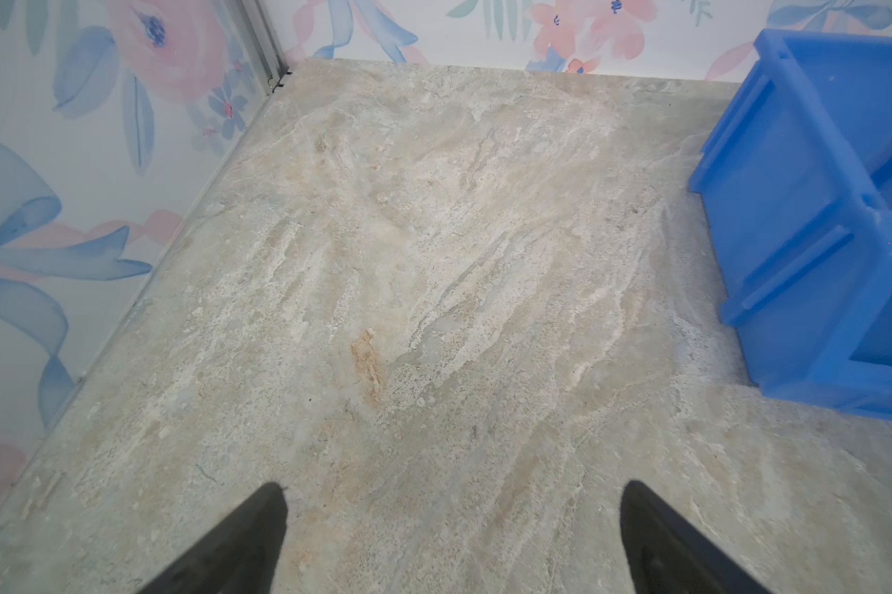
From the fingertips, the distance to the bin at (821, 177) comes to 0.254 metres.
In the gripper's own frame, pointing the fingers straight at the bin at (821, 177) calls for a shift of 0.206 metres to the right and 0.059 metres up.
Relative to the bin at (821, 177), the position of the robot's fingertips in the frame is lower.
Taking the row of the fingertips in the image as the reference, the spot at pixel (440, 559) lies below it.
